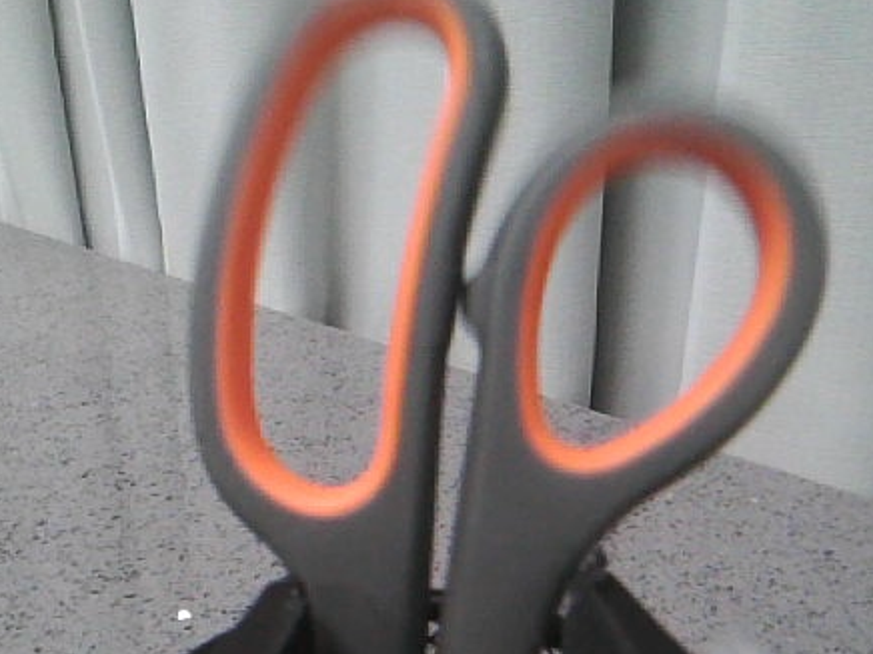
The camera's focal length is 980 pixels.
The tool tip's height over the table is 11.2 cm.
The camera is 19.2 cm above the table.
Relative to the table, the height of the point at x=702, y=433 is 14.0 cm.
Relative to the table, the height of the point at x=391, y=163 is 7.6 cm.
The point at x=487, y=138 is 16.9 cm above the table.
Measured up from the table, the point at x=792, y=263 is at 15.5 cm.
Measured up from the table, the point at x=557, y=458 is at 14.0 cm.
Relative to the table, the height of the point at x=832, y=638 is 0.0 cm.
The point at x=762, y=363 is 14.6 cm above the table.
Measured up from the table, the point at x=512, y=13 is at 15.6 cm.
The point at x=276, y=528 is 13.0 cm above the table.
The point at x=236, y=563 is 0.0 cm above the table.
